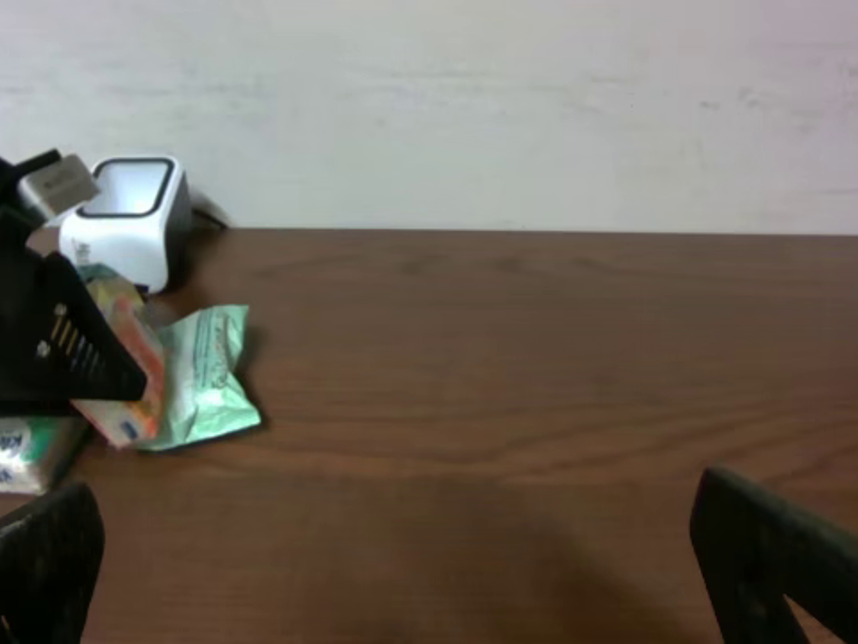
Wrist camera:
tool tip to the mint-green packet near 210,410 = 0.26m
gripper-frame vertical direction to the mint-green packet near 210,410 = down
